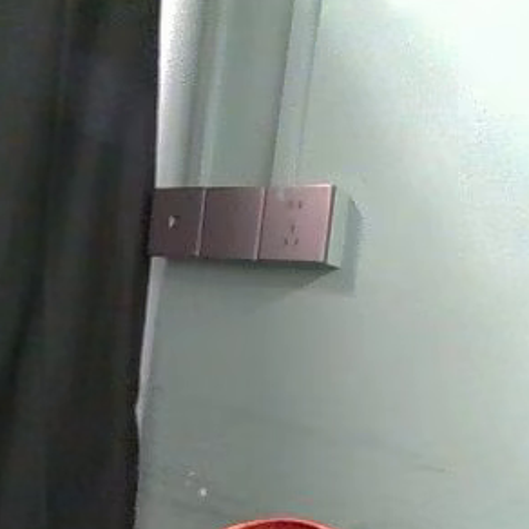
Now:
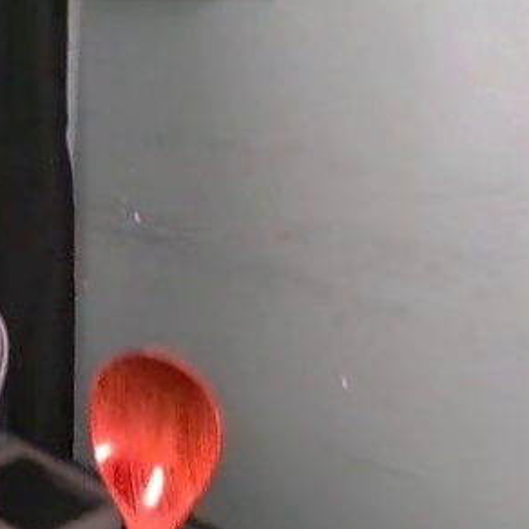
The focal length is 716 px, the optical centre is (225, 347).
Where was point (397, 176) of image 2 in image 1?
[484, 477]
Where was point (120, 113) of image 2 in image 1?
[192, 388]
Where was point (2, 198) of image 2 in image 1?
[67, 466]
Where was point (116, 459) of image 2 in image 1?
moved
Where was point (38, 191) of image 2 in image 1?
[104, 460]
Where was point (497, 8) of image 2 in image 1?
out of view
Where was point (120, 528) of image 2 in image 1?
out of view
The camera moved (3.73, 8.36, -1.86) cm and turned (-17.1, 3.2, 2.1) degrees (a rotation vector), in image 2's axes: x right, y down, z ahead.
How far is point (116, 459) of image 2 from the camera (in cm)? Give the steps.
Match in image 1: it moved, so can't triangulate
Estimated depth ≈ 29.5 cm
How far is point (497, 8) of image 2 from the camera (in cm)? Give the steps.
Match in image 1: out of view, so can't triangulate
Estimated depth ≈ 65.3 cm
